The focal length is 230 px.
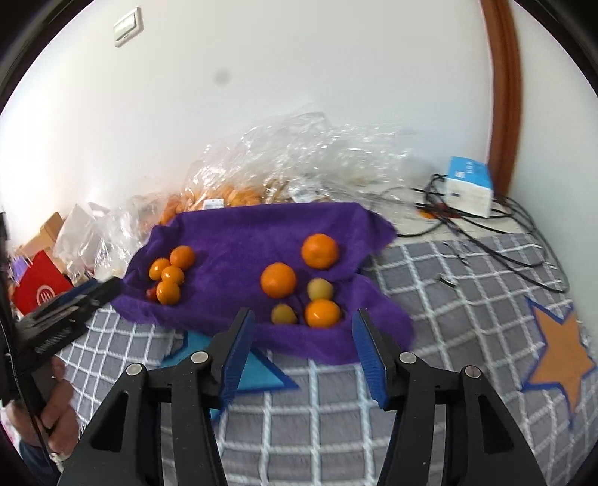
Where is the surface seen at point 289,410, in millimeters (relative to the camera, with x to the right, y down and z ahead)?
(-12, 138, 171)

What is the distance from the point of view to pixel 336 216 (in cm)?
32.5

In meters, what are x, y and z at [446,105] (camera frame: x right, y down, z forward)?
(0.301, -0.313, 0.339)

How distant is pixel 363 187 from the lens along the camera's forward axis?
0.390 metres

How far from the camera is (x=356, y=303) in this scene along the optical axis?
0.207 meters

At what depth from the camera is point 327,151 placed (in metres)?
0.370

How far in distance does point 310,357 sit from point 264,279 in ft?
0.321

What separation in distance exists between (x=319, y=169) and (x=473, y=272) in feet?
0.963

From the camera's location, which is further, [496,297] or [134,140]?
[134,140]

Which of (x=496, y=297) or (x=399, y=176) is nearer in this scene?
(x=496, y=297)

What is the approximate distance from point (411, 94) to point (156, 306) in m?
0.557

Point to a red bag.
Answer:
(40, 292)

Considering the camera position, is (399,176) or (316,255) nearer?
(316,255)

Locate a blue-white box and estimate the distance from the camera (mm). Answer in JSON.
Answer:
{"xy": [469, 185], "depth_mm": 298}

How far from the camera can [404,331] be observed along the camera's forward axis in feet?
0.604

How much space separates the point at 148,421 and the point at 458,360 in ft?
0.769

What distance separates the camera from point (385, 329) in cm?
18.2

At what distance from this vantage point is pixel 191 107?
0.372m

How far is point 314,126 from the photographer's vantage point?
391 millimetres
